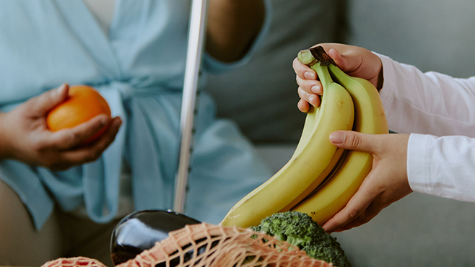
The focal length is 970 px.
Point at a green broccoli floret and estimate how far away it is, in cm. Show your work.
Position in the image: (304, 236)
Endpoints: (266, 218), (351, 264)
Span in pixels = √((351 - 266)² + (264 - 218)²) = 97 px
Actual span ≈ 11.0 cm
Depth = focal length · actual span / span in pixels = 970 · 11.0 / 97 = 110.0 cm
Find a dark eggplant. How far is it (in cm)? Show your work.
Position in the image: (144, 232)
Endpoints: (110, 248), (183, 214)
Span in pixels = √((183 - 110)² + (248 - 214)²) = 81 px
Actual span ≈ 9.1 cm
Depth = focal length · actual span / span in pixels = 970 · 9.1 / 81 = 109.0 cm
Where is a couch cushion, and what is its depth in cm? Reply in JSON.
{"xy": [294, 6], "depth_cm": 221.5}
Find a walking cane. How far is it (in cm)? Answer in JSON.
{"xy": [200, 1], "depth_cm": 184.3}
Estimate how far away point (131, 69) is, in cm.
187.4
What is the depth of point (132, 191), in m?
1.881
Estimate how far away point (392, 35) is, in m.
2.176
